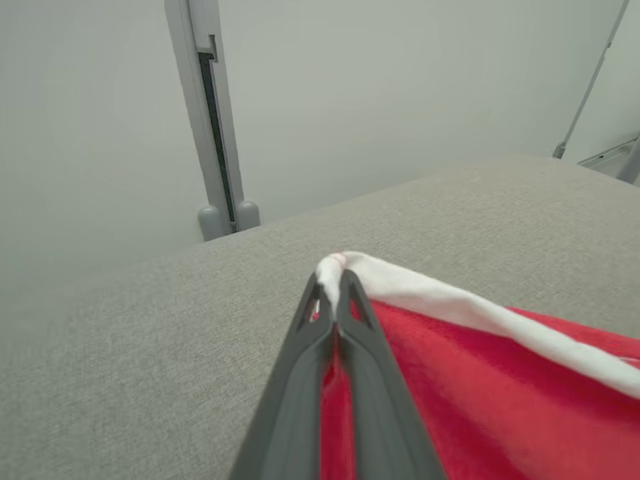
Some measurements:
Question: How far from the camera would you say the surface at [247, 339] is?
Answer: That's 8.3 in.

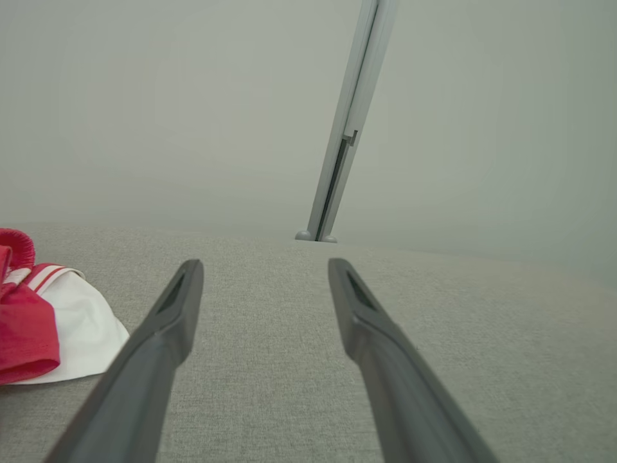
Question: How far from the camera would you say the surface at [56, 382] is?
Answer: That's 7.6 in.

